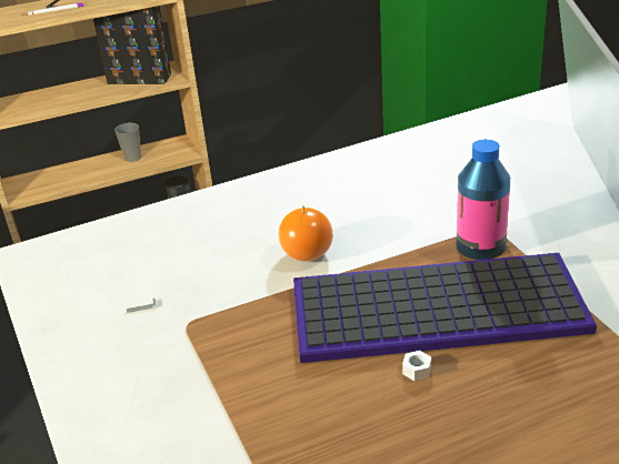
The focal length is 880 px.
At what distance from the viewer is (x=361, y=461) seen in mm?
767

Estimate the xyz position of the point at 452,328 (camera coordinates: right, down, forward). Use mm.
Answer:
(145, 97, 881)

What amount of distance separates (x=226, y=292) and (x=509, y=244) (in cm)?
33.4

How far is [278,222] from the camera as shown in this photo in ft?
3.622

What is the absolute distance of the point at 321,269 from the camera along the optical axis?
1015mm

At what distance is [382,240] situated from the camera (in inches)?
41.52

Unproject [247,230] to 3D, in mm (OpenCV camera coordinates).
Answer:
(-77, -2, 1094)

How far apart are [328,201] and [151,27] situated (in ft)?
4.111

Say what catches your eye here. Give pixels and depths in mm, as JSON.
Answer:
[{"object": "bottle", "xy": [482, 203], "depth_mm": 961}]

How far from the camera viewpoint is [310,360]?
875 mm

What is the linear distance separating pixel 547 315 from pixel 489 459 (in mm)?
194

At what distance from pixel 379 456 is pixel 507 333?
7.77 inches

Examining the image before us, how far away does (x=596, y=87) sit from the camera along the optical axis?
3.421 feet

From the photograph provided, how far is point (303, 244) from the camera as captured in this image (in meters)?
0.994

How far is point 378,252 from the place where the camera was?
3.393ft
